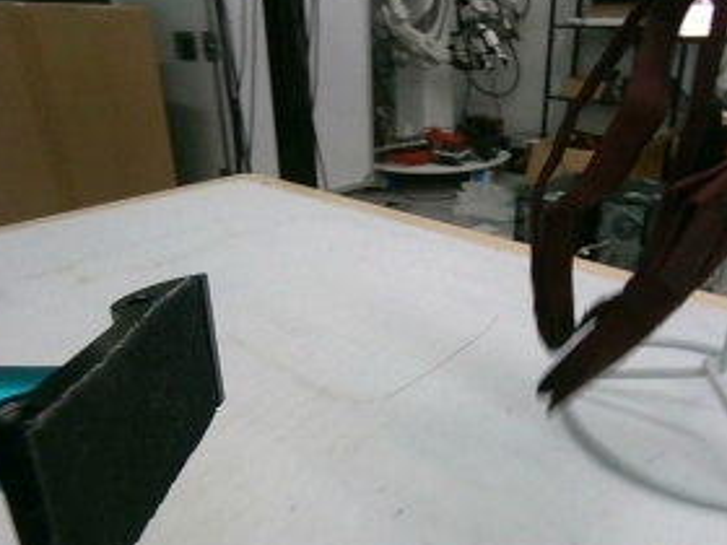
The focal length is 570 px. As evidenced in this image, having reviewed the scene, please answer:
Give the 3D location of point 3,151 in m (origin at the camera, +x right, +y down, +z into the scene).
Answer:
(-1.048, -0.355, 1.768)

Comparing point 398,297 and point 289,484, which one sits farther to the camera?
point 398,297

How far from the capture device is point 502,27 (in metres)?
2.655

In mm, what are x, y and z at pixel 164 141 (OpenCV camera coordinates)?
(-677, -452, 2022)

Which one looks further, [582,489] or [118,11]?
[118,11]

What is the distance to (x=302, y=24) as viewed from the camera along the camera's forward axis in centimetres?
137.9

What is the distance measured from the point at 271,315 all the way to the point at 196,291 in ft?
1.021

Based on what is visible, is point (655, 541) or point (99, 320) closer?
point (655, 541)

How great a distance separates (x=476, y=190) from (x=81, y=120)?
1.623m

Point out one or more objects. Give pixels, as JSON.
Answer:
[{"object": "dark strap", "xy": [697, 237]}]

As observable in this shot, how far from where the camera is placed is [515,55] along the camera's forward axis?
9.419ft

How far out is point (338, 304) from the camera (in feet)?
1.335

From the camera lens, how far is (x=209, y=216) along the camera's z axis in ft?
1.990

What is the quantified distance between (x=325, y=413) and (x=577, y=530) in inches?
5.31

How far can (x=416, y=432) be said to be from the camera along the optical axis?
0.918 ft

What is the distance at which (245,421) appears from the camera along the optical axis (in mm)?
295

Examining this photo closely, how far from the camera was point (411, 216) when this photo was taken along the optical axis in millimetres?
580

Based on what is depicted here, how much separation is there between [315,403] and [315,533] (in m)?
0.084
